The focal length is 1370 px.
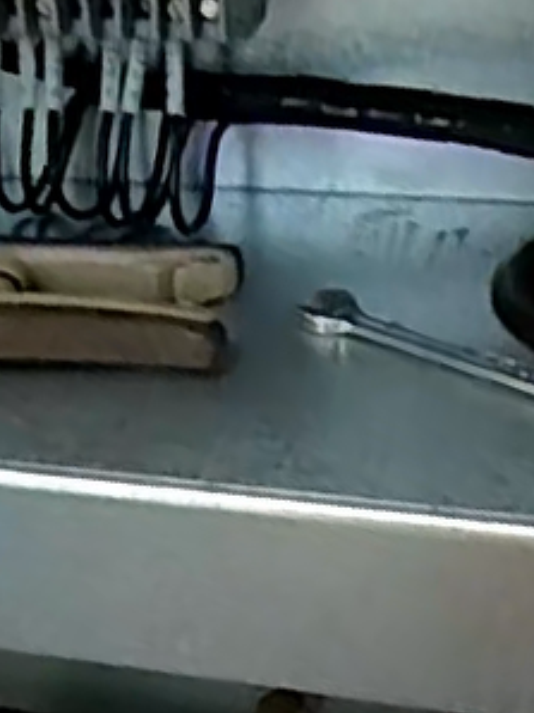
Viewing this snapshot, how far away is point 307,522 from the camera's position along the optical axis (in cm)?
28.3

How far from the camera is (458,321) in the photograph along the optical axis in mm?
336

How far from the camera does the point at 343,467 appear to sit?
0.290 m

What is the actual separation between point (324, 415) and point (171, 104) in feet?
0.360

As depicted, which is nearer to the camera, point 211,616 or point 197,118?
point 211,616

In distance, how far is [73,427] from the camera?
0.307 meters

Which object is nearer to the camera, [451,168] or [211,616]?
[211,616]

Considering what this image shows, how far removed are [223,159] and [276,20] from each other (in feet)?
0.137

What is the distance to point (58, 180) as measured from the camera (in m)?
0.401

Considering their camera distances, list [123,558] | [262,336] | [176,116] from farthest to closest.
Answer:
[176,116], [262,336], [123,558]

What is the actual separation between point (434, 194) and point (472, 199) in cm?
1.1

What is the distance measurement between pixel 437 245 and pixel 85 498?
0.136 m

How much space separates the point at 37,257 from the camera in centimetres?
34.8

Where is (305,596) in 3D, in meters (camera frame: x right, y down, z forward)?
(0.008, 0.052, 0.291)

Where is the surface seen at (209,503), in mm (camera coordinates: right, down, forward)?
(-12, 31, 284)

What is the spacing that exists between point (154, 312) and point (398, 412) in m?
0.063

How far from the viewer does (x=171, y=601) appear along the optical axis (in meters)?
0.292

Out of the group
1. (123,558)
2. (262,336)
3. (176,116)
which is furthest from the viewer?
(176,116)

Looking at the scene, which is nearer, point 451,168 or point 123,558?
point 123,558

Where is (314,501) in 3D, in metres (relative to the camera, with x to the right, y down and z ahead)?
(0.010, 0.030, 0.284)

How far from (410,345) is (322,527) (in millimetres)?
61

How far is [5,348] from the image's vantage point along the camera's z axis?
1.034 feet

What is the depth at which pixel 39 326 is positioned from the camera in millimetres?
318
